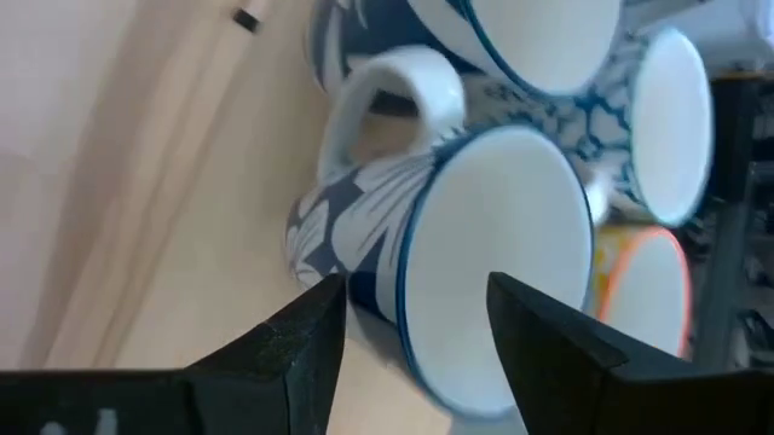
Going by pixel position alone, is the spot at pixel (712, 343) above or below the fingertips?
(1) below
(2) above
(1)
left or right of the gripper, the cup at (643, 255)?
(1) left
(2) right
(2)
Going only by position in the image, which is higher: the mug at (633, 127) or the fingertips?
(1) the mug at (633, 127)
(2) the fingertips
(1)
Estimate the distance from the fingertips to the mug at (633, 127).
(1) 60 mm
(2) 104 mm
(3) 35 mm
(2)
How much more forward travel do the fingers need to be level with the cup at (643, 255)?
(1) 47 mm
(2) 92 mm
(1)
